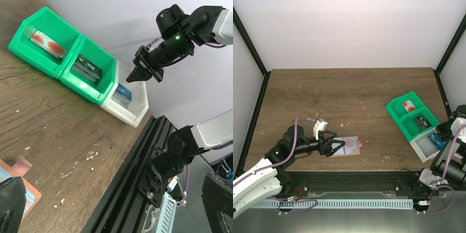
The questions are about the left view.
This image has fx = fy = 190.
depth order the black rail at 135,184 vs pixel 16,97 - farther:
The black rail at 135,184.
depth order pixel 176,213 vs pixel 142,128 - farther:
Pixel 142,128.
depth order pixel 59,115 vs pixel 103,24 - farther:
Pixel 103,24.
